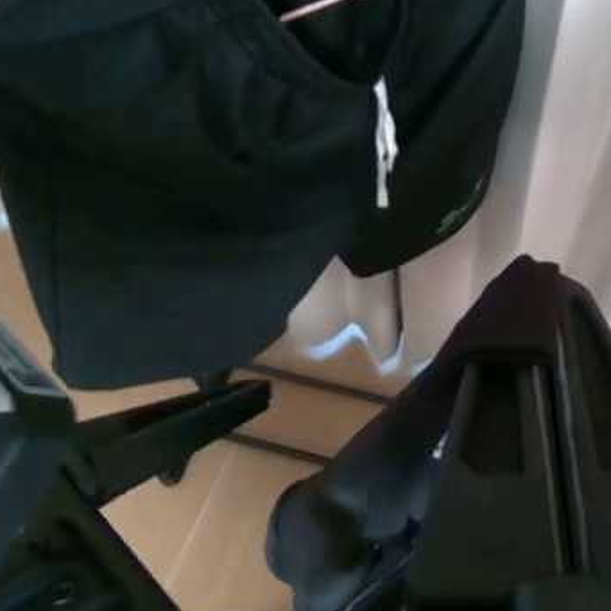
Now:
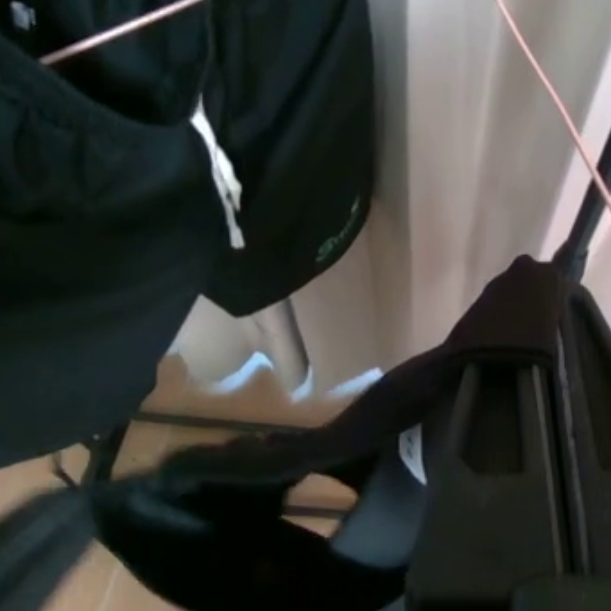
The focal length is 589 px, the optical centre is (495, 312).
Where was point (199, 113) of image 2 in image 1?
[381, 80]
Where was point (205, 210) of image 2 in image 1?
[363, 168]
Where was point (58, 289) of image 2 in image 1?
[237, 222]
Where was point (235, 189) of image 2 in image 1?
[393, 151]
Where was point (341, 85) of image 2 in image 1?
[494, 70]
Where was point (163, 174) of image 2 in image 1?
[342, 130]
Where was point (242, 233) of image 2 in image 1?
[388, 194]
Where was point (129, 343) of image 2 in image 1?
[279, 281]
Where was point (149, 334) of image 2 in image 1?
[295, 276]
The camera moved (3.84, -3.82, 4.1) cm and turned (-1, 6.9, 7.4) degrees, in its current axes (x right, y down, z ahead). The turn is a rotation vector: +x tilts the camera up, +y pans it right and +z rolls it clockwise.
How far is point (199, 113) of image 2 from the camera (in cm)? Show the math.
Same point in image 1: (381, 80)
Lens distortion: small
With the camera's turn undone = (381, 80) rotated by (1, -6.9, -7.4) degrees = (273, 82)
Disparity in x = 273 - 199 = 74 px
Pixels from centre = 273 - 495 = -222 px
Depth = (focal length * move right - pixels from centre * move ahead) / disparity = (589 * 3.84 - (-222) * 4.1) / 74 = (2261.76 - (-910.2)) / 74 = 3171.96 / 74 = 42.9 cm
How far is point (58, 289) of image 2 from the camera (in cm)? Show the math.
Same point in image 1: (237, 222)
Lens distortion: too large to triangulate
Estimated depth ~ 45.1 cm
